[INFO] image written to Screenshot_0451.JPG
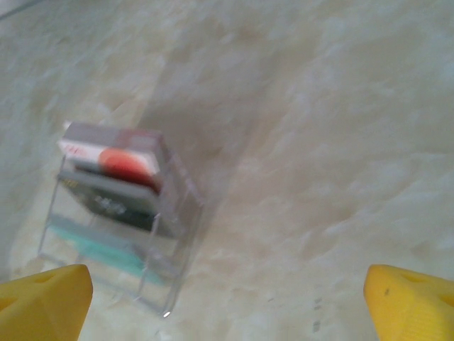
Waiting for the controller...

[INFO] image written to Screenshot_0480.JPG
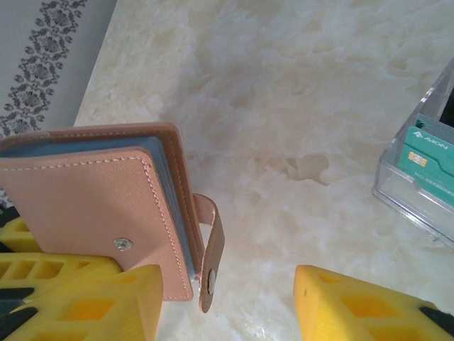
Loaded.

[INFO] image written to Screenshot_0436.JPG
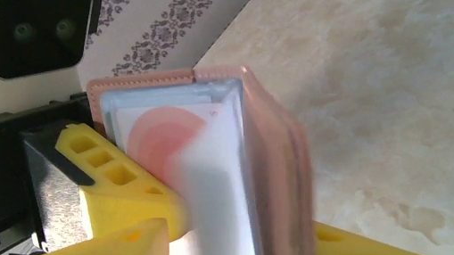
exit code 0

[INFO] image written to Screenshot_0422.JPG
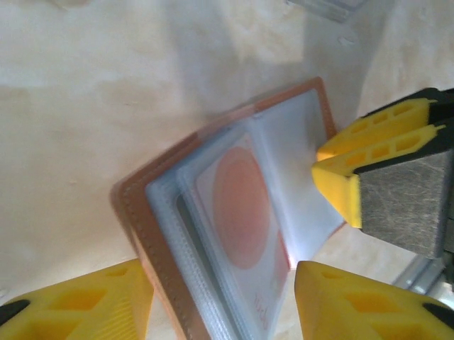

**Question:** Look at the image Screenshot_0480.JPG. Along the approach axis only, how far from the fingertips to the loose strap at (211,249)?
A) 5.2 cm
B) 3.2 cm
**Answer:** A

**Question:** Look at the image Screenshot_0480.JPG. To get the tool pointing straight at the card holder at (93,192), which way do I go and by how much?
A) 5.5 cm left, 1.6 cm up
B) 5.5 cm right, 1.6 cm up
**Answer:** A

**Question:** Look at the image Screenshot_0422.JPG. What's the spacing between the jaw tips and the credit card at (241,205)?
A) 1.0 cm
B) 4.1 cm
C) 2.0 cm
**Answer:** B

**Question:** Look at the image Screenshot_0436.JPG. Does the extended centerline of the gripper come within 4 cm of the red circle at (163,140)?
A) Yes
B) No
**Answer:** A

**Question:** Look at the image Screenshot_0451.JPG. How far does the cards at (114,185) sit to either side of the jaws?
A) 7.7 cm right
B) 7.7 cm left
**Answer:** B

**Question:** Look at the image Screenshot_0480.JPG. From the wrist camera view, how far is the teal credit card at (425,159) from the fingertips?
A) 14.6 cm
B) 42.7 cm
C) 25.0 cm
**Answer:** A

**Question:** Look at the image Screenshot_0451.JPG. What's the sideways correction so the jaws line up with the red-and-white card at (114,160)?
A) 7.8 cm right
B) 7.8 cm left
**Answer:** B

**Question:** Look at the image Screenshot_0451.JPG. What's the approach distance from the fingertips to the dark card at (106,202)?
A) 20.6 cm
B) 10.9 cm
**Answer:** B

